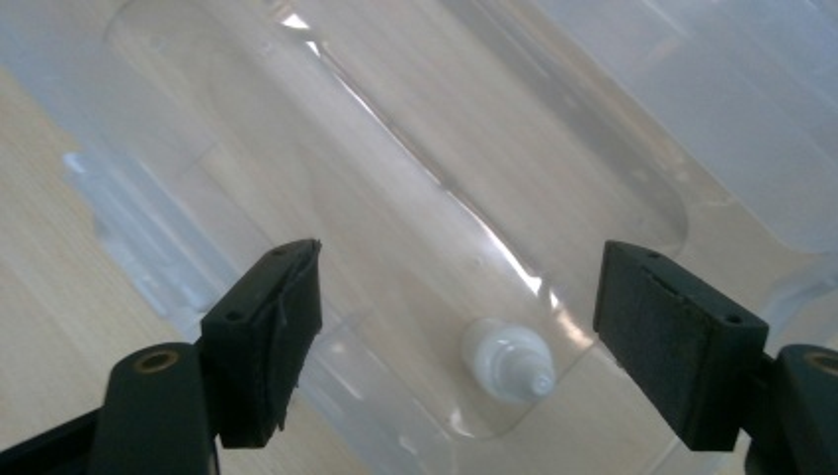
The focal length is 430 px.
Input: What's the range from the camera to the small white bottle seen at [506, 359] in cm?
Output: Close to 22.0 centimeters.
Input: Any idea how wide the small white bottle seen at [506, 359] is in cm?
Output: 5.1 centimeters
